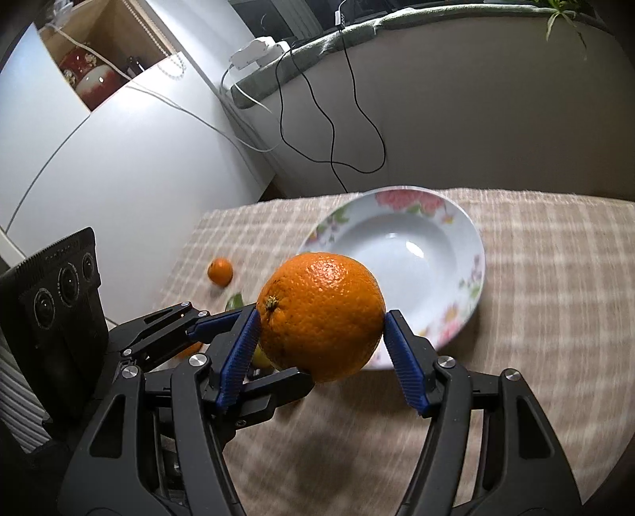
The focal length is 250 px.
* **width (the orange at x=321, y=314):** 6 cm.
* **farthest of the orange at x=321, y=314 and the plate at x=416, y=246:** The plate.
